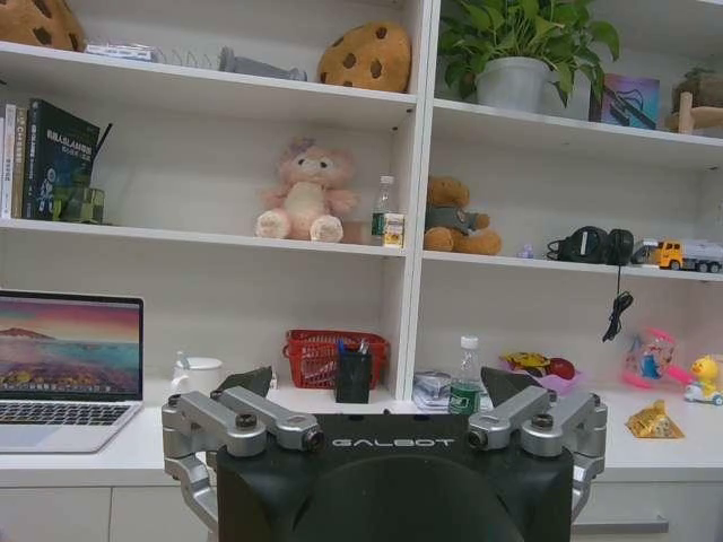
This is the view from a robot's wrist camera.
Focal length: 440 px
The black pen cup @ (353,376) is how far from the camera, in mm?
957 mm
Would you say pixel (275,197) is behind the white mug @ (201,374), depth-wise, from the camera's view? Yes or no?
yes
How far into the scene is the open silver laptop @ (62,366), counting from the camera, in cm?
80.5 cm
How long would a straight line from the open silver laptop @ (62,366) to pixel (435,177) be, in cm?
94.3 cm
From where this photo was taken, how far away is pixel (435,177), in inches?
46.7 in
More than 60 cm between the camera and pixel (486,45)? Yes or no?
yes
